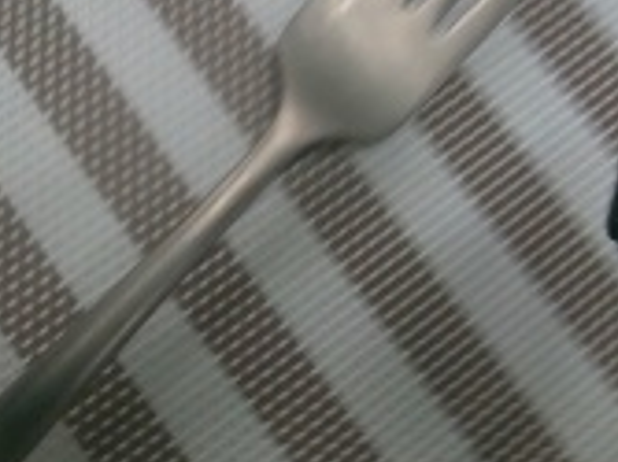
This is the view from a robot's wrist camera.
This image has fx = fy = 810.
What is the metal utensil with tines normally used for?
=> Picking up and eating food.
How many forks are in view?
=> One.
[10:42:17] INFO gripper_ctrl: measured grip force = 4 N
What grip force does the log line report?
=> The log line reports a grip force of 4 N.
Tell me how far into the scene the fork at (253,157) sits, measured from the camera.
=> around 0.122m
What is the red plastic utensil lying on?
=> It's metallic silver-grey, on a striped surface.
